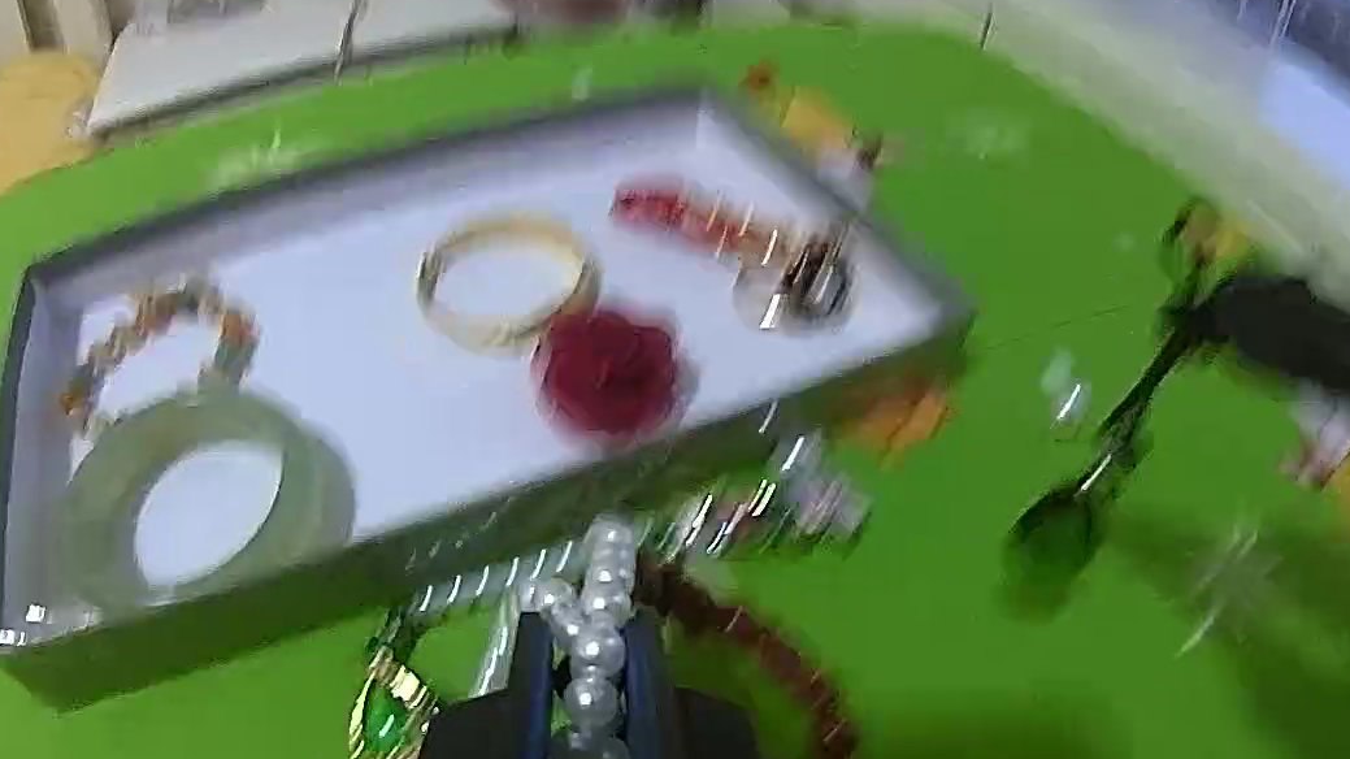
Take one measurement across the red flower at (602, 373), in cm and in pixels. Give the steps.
Physical span ≈ 4.1 cm
Opposite edges: (537, 373), (678, 373)
Span in pixels = 678 - 537 = 141 px
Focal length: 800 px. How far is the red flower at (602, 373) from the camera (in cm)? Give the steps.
Depth = focal length · physical span / span in pixels = 800 · 4.1 / 141 = 23.3 cm
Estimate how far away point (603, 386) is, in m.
0.22
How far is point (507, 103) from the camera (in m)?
0.38
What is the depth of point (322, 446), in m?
0.21
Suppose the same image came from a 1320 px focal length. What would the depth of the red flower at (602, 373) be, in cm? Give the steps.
Depth = focal length · physical span / span in pixels = 1320 · 4.1 / 141 = 38.4 cm
